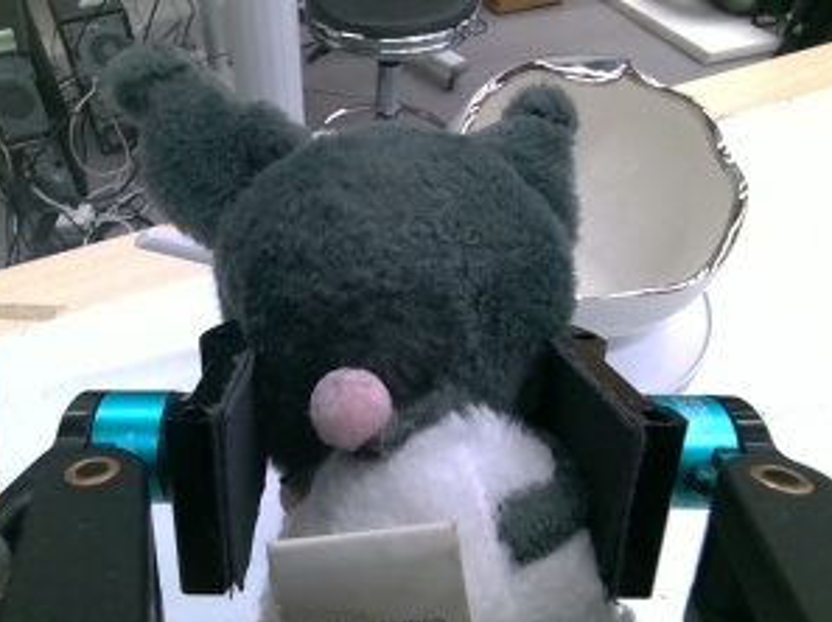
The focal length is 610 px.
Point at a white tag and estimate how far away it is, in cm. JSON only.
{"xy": [371, 595], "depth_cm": 6.4}
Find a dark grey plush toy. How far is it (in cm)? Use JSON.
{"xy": [387, 231], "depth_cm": 7.9}
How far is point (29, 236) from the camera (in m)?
1.40
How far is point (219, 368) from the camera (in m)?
0.08
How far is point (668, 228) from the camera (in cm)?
29.1
